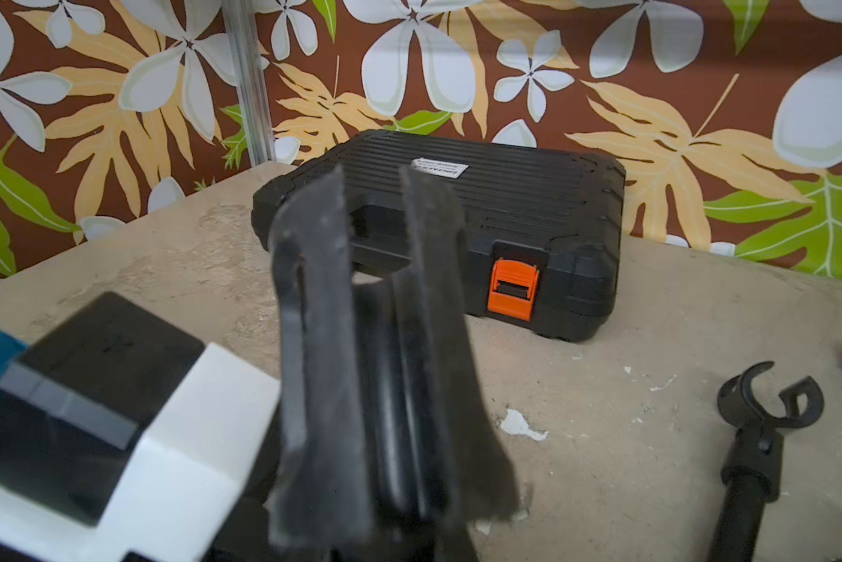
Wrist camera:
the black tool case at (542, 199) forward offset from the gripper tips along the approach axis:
32.5 cm
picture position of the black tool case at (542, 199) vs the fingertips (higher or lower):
higher
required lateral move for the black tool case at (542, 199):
right
